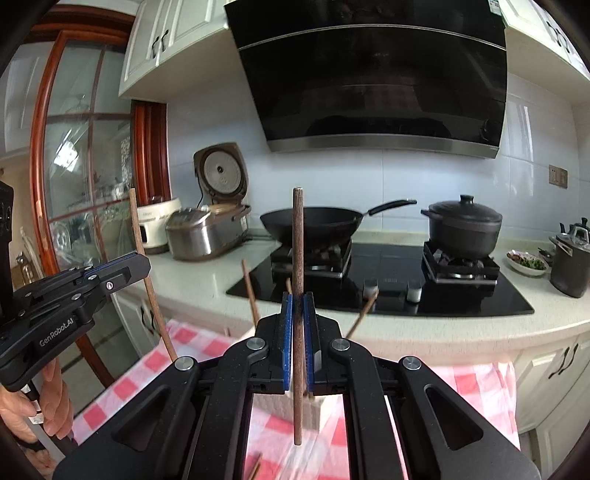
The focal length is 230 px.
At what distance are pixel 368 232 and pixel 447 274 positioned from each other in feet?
1.42

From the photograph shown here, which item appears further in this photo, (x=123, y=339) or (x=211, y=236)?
(x=123, y=339)

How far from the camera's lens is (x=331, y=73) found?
22.21 inches

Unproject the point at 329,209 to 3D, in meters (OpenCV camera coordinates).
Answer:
(0.116, -0.120, 0.788)

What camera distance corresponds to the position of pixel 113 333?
49.83 inches

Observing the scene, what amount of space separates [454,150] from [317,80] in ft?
1.75

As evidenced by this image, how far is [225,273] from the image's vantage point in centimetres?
67.9

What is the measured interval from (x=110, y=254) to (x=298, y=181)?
1256mm

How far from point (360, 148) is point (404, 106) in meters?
0.27

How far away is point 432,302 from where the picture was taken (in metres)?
0.44

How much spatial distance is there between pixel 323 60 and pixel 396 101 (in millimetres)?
266

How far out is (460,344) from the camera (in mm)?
312

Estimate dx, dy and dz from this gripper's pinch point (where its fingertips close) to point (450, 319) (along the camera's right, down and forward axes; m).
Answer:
(0.318, 0.118, 0.245)

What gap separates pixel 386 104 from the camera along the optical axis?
59.2cm

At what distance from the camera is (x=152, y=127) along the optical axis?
1057mm

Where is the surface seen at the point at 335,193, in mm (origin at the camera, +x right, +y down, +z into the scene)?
(161, -209, 912)

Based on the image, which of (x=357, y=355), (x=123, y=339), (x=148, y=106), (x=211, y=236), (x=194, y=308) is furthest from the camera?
(x=123, y=339)

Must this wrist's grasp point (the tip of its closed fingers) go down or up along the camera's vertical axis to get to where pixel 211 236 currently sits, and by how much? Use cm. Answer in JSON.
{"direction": "up", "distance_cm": 6.3}

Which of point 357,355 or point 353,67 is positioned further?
point 353,67

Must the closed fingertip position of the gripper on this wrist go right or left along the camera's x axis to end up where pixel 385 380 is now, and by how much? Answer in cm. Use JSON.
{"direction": "right", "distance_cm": 3.2}

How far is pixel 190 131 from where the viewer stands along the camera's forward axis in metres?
1.04

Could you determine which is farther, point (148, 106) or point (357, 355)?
point (148, 106)

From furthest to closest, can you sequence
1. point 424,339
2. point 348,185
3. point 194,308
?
point 348,185 > point 194,308 > point 424,339

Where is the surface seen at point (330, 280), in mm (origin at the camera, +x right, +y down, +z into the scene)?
(90, 96, 591)

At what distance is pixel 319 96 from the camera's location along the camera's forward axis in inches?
24.97

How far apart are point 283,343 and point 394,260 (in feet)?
2.22

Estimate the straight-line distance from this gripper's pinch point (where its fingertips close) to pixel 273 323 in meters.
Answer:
0.03
